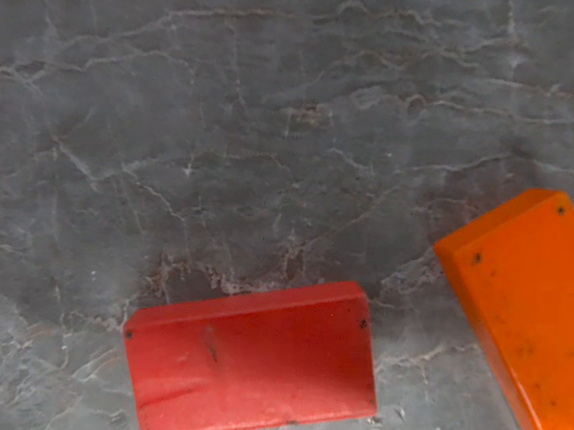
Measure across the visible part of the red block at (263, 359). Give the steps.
Actual span ≈ 6.0 cm
Edge pixels: (130, 375), (371, 347)
Span in the image = √((371 - 130)² + (375 - 347)²) = 243 px
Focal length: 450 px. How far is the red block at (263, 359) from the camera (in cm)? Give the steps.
Distance = focal length · actual span / span in the image = 450 · 6.0 / 243 = 11.1 cm
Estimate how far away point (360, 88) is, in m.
0.114
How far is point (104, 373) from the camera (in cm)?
12.7
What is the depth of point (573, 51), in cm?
11.2
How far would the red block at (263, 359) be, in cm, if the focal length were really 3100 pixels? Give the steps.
Distance = focal length · actual span / span in the image = 3100 · 6.0 / 243 = 76.5 cm
